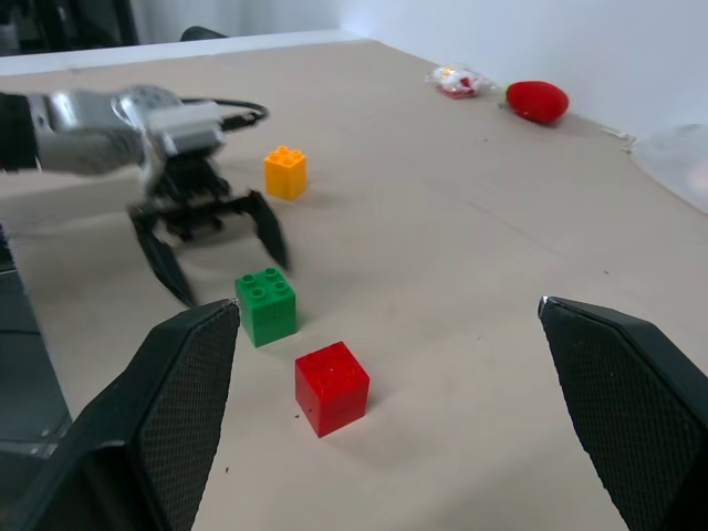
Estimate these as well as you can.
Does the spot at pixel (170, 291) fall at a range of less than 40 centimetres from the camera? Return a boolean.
true
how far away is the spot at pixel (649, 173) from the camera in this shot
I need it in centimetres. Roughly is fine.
55 centimetres
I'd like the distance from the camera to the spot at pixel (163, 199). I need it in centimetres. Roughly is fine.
32 centimetres
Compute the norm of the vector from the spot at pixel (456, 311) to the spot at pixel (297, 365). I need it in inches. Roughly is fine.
5 inches
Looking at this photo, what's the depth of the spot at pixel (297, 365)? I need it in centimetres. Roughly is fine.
23 centimetres
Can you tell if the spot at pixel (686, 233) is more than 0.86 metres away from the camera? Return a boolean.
false
